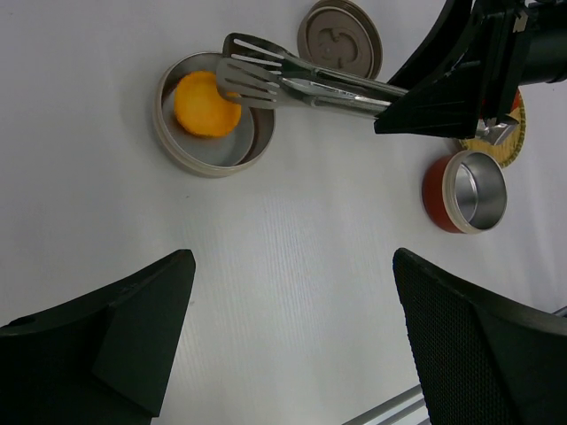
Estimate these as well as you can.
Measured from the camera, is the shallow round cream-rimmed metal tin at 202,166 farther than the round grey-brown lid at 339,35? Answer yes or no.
No.
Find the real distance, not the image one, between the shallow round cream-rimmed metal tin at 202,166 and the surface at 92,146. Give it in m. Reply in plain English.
About 0.104 m.
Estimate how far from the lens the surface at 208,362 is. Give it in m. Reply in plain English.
Around 0.351 m.
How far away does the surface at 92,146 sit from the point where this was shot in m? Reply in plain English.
The depth is 0.317 m.
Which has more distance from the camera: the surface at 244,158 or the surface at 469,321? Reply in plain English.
The surface at 244,158, it's more distant.
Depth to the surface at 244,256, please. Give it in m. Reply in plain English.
Close to 0.373 m.
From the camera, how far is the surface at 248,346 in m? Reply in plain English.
Estimated at 0.369 m.
